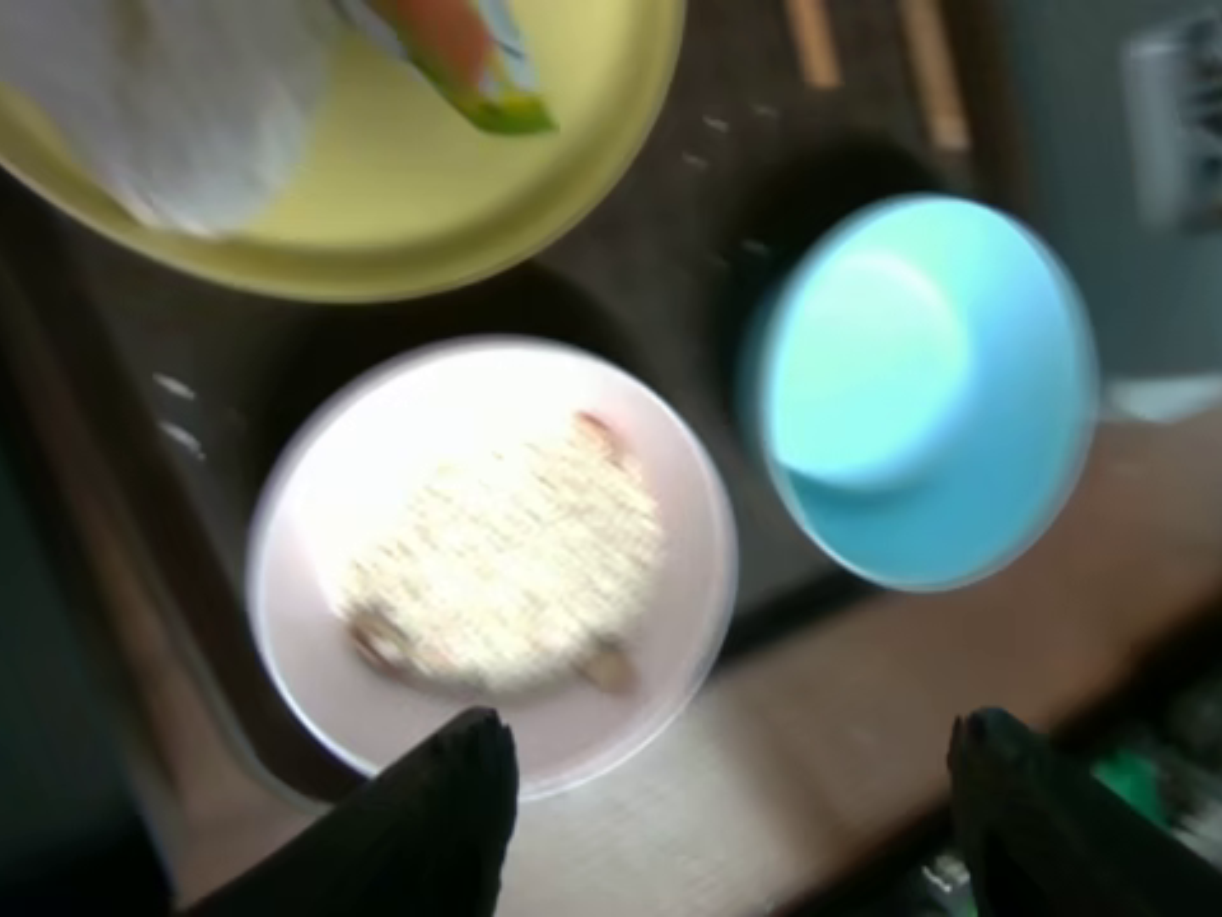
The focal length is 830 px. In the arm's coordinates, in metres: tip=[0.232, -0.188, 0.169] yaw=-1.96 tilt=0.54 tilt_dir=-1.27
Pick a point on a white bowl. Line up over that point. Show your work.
White bowl: pixel (495, 554)
Spot straight below the gripper: (495, 510)
Gap right in the image: about 0.000 m
Gap up in the image: about -0.013 m
Image right, in the arm's axes = (cos(yaw), sin(yaw)) = (cos(-1.96), sin(-1.96)) = (-0.379, -0.925)
Image up, in the arm's axes = (-sin(yaw), cos(yaw)) = (0.925, -0.379)
Move = gap right * image right + gap up * image up = 0.000 * (-0.379, -0.925) + (-0.013) * (0.925, -0.379) = (-0.012, 0.005) m
Target = tip + move = (0.232, -0.188) + (-0.012, 0.005) = (0.220, -0.183) m
Distance to move = sqrt((-0.012)^2 + 0.005^2) = 0.013 m
Already lined up (within 0.02 m)? 0.013 < 0.02, so yes
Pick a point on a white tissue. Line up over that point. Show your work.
White tissue: pixel (151, 103)
Spot straight below the gripper: (495, 510)
Gap right in the image: about -0.079 m
Gap up in the image: about 0.107 m
Image right, in the arm's axes = (cos(yaw), sin(yaw)) = (cos(-1.96), sin(-1.96)) = (-0.379, -0.925)
Image up, in the arm's axes = (-sin(yaw), cos(yaw)) = (0.925, -0.379)
Move = gap right * image right + gap up * image up = -0.079 * (-0.379, -0.925) + 0.107 * (0.925, -0.379) = (0.129, 0.033) m
Target = tip + move = (0.232, -0.188) + (0.129, 0.033) = (0.361, -0.155) m
Distance to move = sqrt(0.129^2 + 0.033^2) = 0.133 m
Already lined up (within 0.02 m)? 0.133 >= 0.02, so no
